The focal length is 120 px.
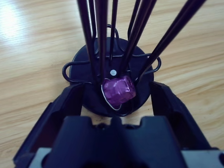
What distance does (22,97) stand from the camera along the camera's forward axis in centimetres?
14.5

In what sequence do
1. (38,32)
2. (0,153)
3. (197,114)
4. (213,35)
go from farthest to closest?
(213,35)
(38,32)
(197,114)
(0,153)

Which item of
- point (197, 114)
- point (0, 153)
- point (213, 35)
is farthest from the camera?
point (213, 35)

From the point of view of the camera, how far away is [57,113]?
0.243 ft

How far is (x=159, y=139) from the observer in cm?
4.8

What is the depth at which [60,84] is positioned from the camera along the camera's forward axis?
15.3 centimetres

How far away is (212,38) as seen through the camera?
7.72 inches

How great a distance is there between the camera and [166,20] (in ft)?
0.65

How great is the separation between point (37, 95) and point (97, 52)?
9.1 cm

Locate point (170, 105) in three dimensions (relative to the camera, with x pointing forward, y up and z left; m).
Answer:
(0.075, -0.014, -0.038)

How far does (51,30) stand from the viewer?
0.18m

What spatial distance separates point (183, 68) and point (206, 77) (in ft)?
0.12

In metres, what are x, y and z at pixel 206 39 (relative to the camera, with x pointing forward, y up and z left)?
(0.194, 0.075, -0.158)

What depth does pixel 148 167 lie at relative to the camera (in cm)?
4.0

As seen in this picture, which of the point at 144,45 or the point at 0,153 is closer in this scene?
the point at 0,153

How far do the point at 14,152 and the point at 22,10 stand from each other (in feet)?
0.65

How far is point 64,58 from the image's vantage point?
0.16 metres

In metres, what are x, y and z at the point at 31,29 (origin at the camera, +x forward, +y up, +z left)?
(0.174, 0.078, 0.115)

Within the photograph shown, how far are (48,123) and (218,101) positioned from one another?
212 millimetres

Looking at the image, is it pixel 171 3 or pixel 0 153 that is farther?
pixel 171 3

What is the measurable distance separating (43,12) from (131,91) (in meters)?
0.18

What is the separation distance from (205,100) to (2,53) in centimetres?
28.5
